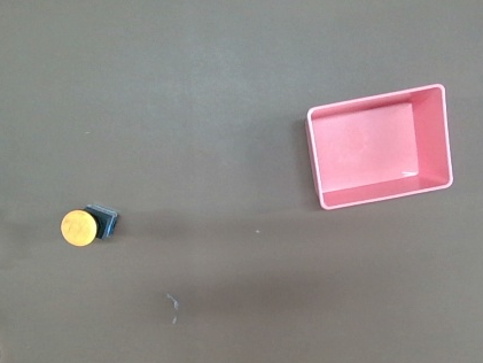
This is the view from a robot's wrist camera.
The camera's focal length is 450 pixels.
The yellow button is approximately 0.040 m in width.
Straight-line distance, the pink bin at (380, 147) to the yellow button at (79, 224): 0.359 m.
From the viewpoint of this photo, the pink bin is 0.535 m away.
